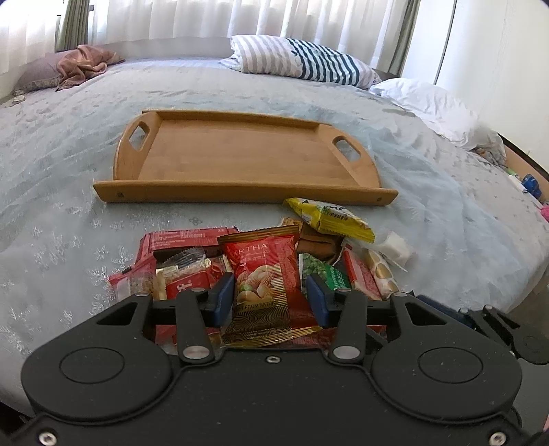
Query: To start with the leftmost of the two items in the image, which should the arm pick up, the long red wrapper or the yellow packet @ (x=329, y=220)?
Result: the long red wrapper
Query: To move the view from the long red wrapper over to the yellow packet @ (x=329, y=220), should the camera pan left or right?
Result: right
